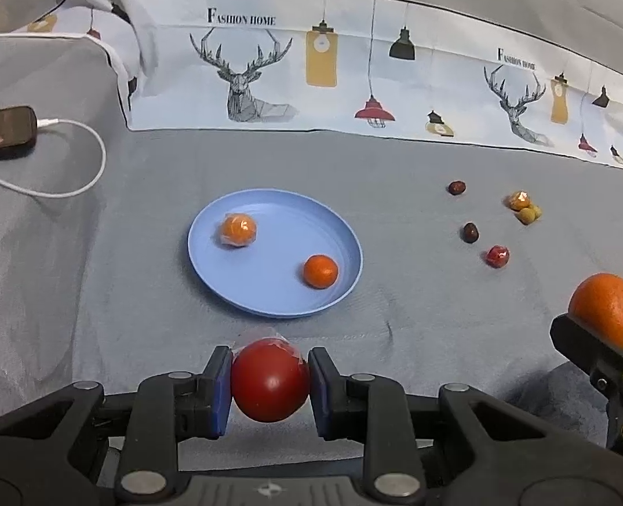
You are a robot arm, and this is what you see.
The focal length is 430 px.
Q: closest to cam between the spot at (x=137, y=241) and the spot at (x=554, y=163)?
A: The spot at (x=137, y=241)
Q: Tell me the distance between the spot at (x=170, y=233) and the spot at (x=197, y=160). Measure in mm.
A: 162 mm
Q: Does the gap between the lens and the spot at (x=548, y=353) exceed 720 mm?
A: No
